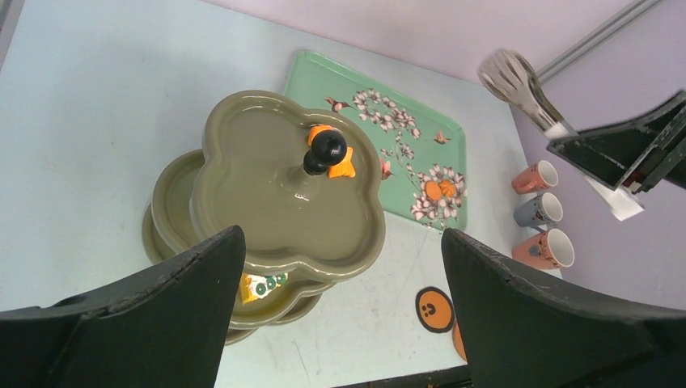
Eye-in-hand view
Question: To get my fingers lined up with the top tier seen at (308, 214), which way and how far do I move sideways?
A) left by 0.03 meters
B) right by 0.03 meters
Answer: A) left by 0.03 meters

Question: How much reach is still needed along the approach axis to get level with the top tier?
A) 0.11 meters
B) 0.16 meters
C) 0.24 meters
Answer: A) 0.11 meters

